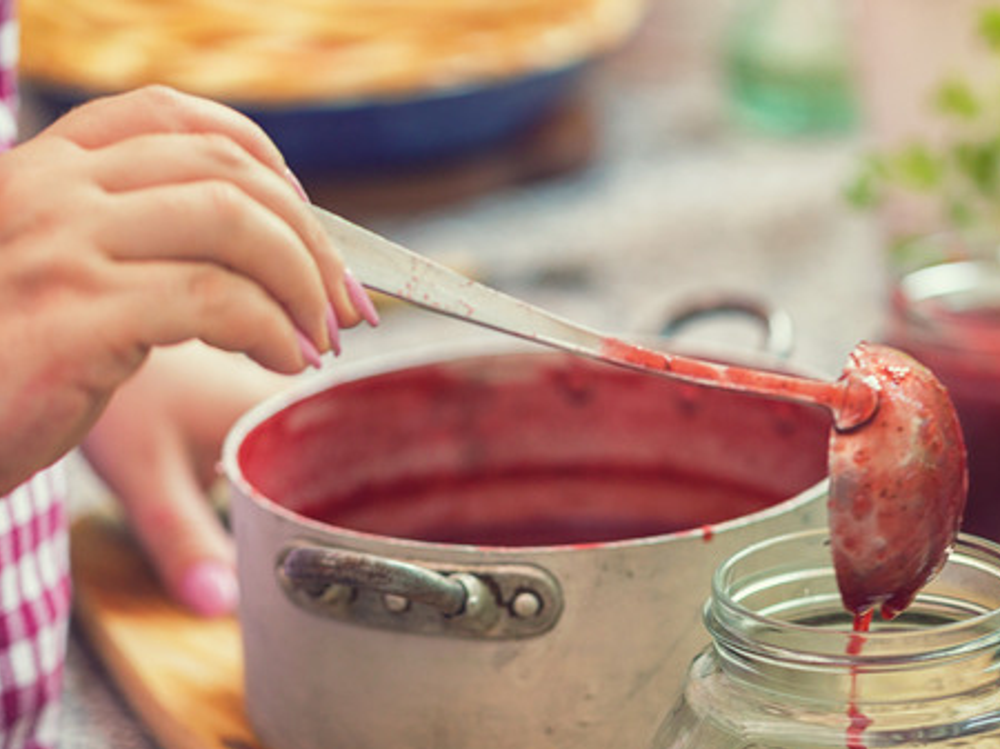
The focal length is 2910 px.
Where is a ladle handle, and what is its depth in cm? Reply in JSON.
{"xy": [561, 332], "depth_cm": 70.9}
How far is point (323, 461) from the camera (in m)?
0.884
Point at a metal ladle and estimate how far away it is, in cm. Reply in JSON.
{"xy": [863, 403], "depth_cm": 71.7}
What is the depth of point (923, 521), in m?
0.716
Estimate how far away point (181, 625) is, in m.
0.935
